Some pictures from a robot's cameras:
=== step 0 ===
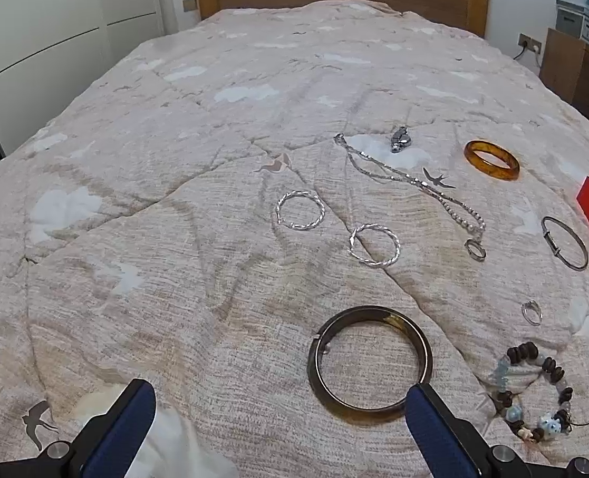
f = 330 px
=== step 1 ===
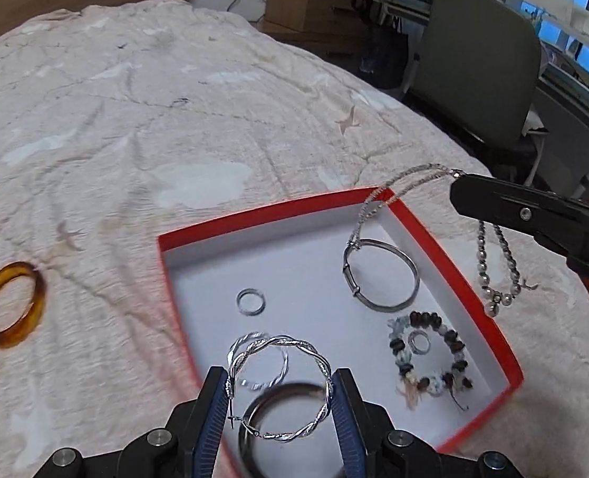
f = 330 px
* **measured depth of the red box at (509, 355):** 19.1 cm.
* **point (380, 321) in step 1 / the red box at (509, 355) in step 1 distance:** 10.7 cm.
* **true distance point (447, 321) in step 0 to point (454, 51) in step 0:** 115.2 cm.
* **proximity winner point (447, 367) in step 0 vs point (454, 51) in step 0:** Point (447, 367) in step 0.
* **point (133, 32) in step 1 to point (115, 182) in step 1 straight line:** 79.5 cm.
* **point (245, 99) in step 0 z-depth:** 46.3 cm.
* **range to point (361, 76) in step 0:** 57.6 cm.
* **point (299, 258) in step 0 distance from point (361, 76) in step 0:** 50.0 cm.
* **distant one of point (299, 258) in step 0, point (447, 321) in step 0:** Point (299, 258) in step 0.
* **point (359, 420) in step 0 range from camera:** 15.6 cm.
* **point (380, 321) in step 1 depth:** 23.5 cm.
